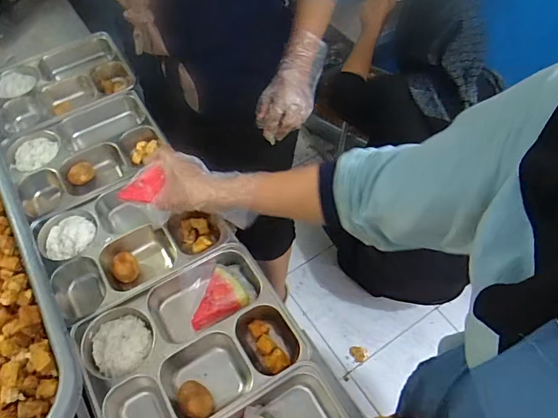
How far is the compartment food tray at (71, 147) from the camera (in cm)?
80.6
